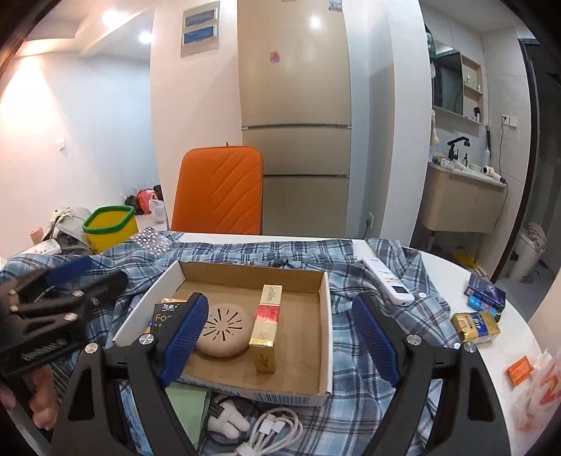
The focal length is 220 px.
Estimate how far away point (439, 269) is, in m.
0.342
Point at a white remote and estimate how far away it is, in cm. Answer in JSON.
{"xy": [387, 280], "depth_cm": 28.8}
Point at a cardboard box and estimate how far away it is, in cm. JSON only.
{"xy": [326, 305], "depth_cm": 24.8}
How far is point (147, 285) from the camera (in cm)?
30.7
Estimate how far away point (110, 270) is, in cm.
28.7
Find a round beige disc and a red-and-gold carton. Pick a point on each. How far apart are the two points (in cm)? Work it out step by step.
Round beige disc: at (224, 329), depth ≈ 23.6 cm
Red-and-gold carton: at (267, 326), depth ≈ 19.7 cm
Difference across the image ≈ 6.0 cm
Depth difference = 23.6 - 19.7 = 3.9 cm
Straight-line distance = √(difference across the image² + depth difference²) = √(6.0² + 3.9²) = 7.2 cm
